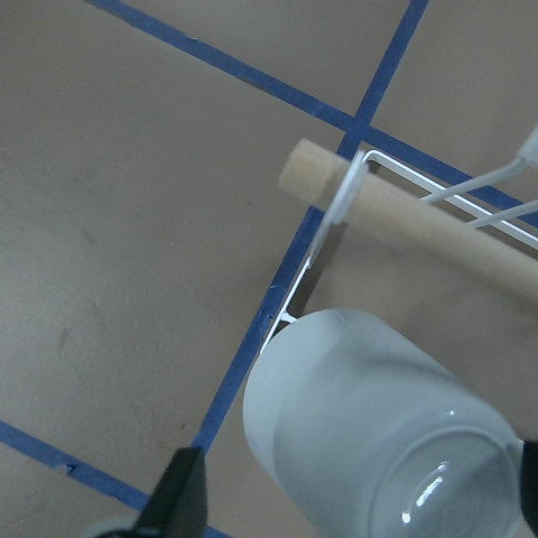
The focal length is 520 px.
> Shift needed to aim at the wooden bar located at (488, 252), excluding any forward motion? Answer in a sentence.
To point right at the wooden bar located at (488, 252), I need to shift 2.6 centimetres to the right and 6.6 centimetres up.
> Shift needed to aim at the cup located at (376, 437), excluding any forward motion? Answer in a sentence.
To point right at the cup located at (376, 437), I need to shift 0.2 centimetres to the right and 1.7 centimetres up.
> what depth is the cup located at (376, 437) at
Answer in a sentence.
As far as I can tell, the cup located at (376, 437) is 13.4 centimetres from the camera.
